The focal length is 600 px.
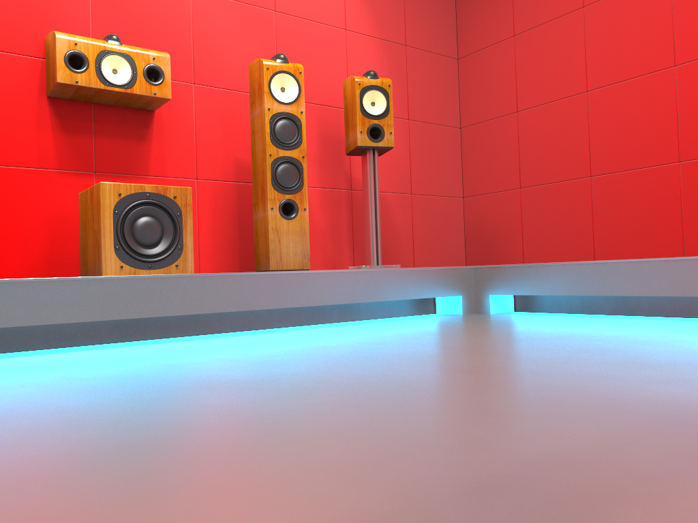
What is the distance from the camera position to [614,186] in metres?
3.40

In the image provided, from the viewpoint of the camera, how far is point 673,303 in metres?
2.57

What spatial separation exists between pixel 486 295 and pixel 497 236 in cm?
104

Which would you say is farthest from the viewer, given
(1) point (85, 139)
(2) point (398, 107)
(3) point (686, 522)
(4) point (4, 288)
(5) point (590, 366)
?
(2) point (398, 107)

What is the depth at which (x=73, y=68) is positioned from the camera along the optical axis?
2583 millimetres

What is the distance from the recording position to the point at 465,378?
127 centimetres

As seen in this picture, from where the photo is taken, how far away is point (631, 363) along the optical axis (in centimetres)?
139

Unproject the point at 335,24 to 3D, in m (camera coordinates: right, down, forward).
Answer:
(-0.08, -1.46, 3.71)

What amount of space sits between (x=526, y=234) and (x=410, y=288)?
132 centimetres

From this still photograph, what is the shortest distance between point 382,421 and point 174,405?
1.35 ft

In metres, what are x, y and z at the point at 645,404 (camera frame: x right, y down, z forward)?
(0.48, 0.23, 0.98)

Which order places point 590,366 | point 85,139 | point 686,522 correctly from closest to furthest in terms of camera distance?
point 686,522
point 590,366
point 85,139

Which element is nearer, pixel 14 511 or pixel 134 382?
pixel 14 511

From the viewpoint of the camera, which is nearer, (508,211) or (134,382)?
(134,382)

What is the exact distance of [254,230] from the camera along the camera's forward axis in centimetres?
299

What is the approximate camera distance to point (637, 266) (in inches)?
97.9

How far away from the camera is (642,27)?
326cm

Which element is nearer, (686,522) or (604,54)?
(686,522)

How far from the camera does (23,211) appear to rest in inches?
105

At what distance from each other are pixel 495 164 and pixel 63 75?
2680 mm

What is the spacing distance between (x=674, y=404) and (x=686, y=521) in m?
0.50

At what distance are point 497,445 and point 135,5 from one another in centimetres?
294

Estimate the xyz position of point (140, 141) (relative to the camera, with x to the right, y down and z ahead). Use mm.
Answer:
(-1026, -591, 2970)
